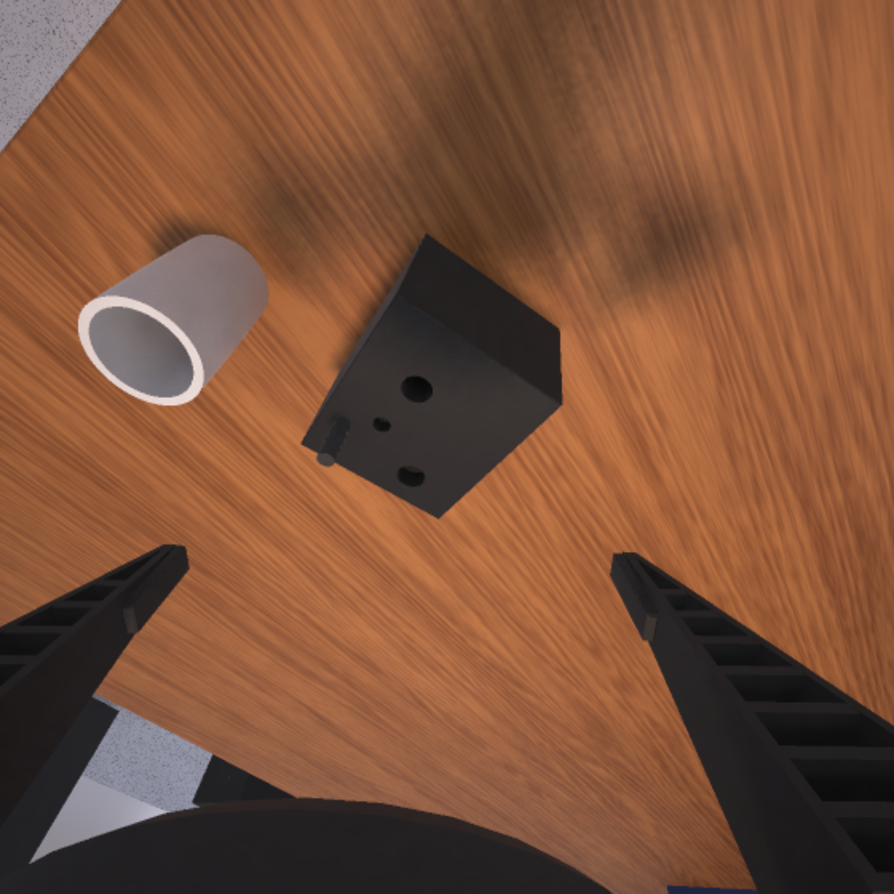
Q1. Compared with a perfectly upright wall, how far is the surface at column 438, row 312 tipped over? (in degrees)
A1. 1 deg

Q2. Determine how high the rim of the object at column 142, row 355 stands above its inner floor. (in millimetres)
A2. 62 mm

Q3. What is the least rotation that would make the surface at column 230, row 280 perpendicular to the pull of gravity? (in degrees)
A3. 88 deg

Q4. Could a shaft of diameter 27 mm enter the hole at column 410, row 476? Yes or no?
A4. no

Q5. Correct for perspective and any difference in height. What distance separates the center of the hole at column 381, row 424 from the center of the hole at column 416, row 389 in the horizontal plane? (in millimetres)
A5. 24 mm

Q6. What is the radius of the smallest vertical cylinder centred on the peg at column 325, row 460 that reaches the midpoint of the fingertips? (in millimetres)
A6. 49 mm

